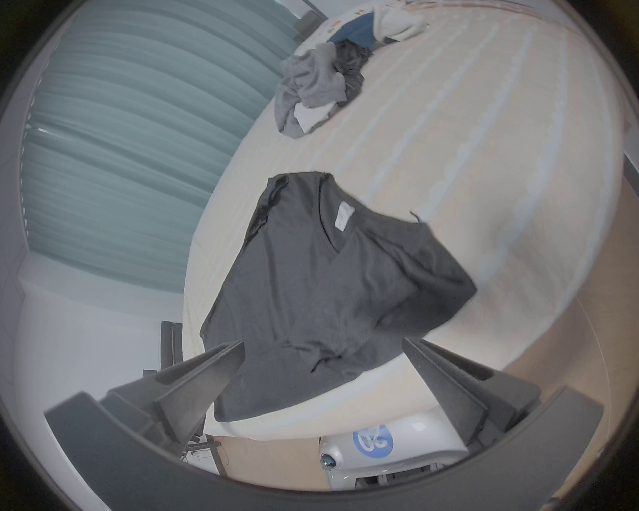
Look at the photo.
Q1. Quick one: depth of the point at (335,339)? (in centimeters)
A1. 17.0 cm or so.

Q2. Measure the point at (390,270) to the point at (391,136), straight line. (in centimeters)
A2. Straight line: 18.4 cm.

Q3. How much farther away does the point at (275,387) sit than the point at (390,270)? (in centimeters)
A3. It's 6.4 cm deeper.

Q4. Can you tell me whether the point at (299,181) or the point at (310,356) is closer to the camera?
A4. The point at (310,356) is the nearer one.

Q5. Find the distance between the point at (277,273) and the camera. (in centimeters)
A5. Approximately 28.9 cm.

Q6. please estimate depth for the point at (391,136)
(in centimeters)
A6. About 19.9 cm from the camera.

